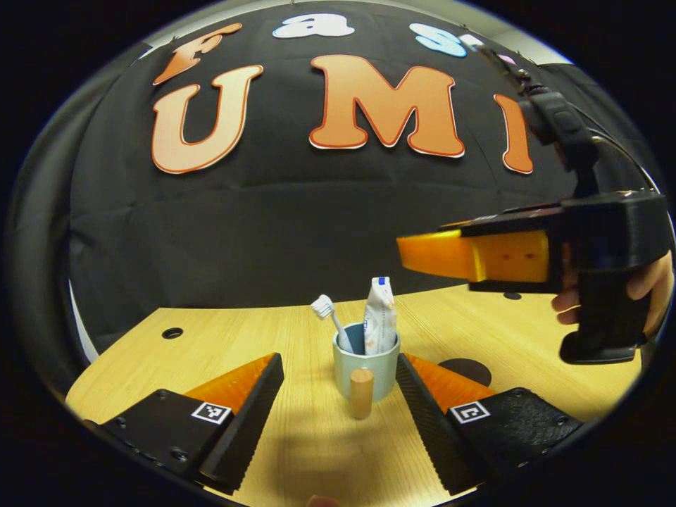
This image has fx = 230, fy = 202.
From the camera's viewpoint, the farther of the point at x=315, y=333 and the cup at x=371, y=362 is the point at x=315, y=333.
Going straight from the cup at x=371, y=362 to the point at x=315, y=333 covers 23.4 cm.
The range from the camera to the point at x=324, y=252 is 52.1 cm.
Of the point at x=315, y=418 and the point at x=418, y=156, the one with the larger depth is the point at x=418, y=156.
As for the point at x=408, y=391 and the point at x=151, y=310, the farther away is the point at x=151, y=310.
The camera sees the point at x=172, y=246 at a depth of 44.7 cm.
